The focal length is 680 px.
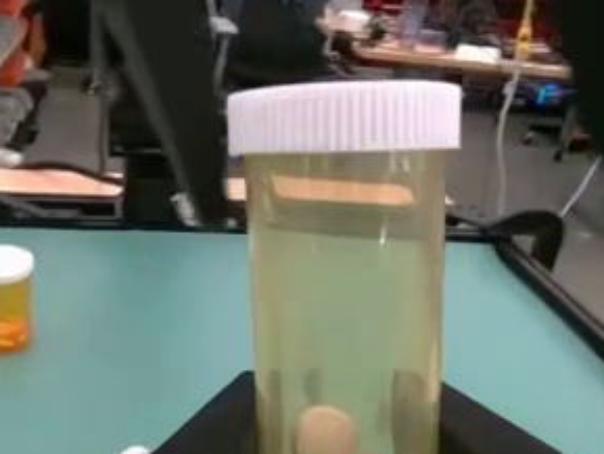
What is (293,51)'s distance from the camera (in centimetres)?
320.0

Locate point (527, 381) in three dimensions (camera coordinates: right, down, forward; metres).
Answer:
(0.172, 0.119, 0.521)

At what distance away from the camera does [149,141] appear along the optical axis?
2.013ft

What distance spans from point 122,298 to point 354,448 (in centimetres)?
49.5

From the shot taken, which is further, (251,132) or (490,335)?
(490,335)

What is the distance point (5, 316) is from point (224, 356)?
0.514ft

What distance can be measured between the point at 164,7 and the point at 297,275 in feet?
0.130

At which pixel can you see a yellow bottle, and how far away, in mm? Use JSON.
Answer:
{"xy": [347, 352], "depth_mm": 73}

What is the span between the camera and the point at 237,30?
10.734ft

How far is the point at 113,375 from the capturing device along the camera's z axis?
45.3 cm

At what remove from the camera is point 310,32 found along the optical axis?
3.200 metres

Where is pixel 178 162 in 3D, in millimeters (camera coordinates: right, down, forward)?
(-16, -8, 85)

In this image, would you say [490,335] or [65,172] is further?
[65,172]

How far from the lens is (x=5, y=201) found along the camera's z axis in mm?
615

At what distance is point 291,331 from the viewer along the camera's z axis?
74mm

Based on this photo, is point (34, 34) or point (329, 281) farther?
point (34, 34)

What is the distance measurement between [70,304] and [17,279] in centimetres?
7.8

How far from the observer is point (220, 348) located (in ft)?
1.640
